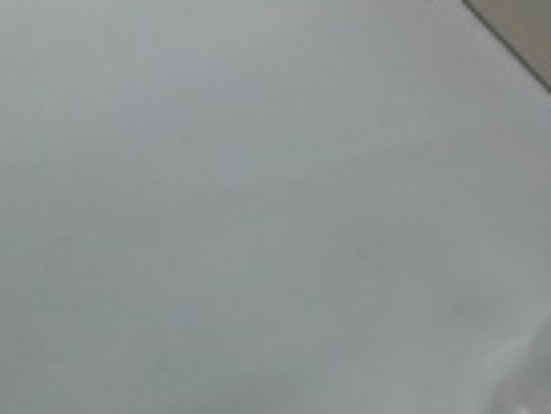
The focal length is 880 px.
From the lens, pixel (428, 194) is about 23.2 centimetres away.
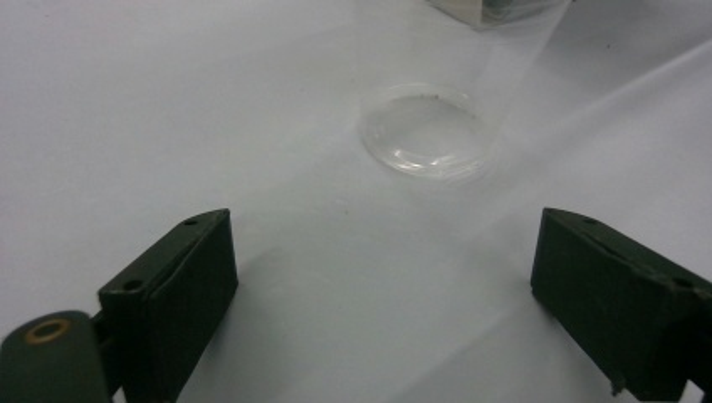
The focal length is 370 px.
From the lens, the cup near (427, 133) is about 14.1 centimetres away.
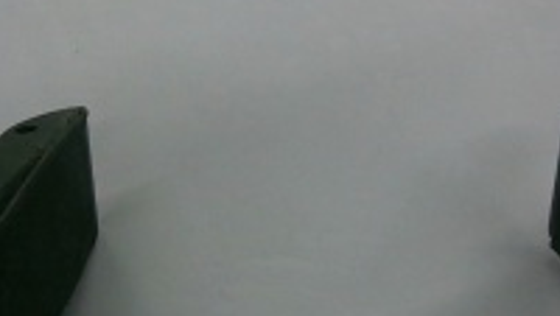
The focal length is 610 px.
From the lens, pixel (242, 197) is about 11.1 centimetres away.
